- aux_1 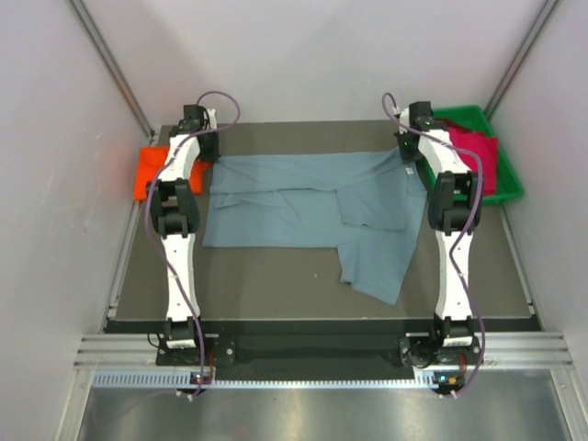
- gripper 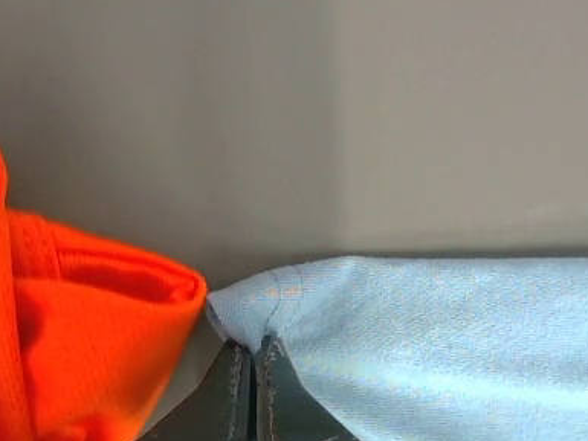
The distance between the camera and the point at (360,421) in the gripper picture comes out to 152 mm.
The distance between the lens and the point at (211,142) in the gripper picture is 137 mm.
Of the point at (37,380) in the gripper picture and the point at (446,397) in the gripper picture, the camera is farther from the point at (446,397) in the gripper picture.
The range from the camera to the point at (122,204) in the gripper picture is 137 mm.
